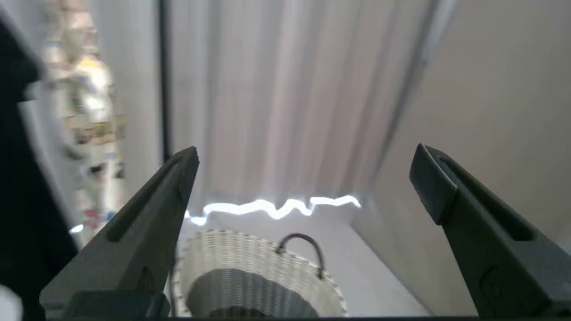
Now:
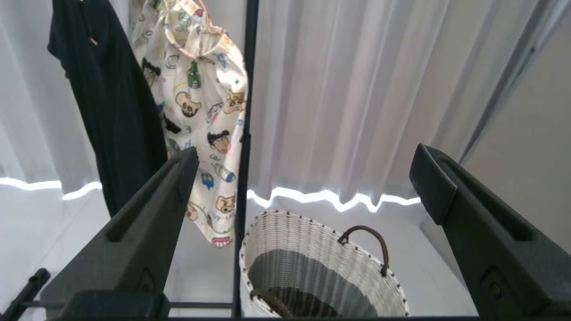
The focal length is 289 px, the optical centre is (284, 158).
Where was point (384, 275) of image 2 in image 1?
[322, 278]
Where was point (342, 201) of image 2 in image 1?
[277, 209]
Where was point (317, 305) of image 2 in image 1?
[261, 318]
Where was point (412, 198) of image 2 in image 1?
[339, 198]
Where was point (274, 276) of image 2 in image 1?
[214, 298]
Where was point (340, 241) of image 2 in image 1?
[277, 251]
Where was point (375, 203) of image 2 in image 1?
[308, 207]
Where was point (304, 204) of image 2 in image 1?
[240, 216]
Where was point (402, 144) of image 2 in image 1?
[328, 149]
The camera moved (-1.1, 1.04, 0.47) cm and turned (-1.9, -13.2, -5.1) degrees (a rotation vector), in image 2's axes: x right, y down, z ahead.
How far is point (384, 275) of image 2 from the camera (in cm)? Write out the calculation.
Match in image 1: (322, 278)
Lens distortion: small
Corrected for the turn = (322, 278) rotated by (1.9, 13.2, 5.1) degrees = (381, 279)
Parallax in y = 279 - 275 = 4 px, too small to triangulate
Estimated depth ≈ 71.5 cm
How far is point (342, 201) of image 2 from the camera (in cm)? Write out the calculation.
Match in image 1: (277, 209)
Lens distortion: small
Corrected for the turn = (277, 209) rotated by (1.9, 13.2, 5.1) degrees = (340, 202)
Parallax in x = 340 - 342 = -2 px, too small to triangulate
Estimated depth ≈ 168.3 cm
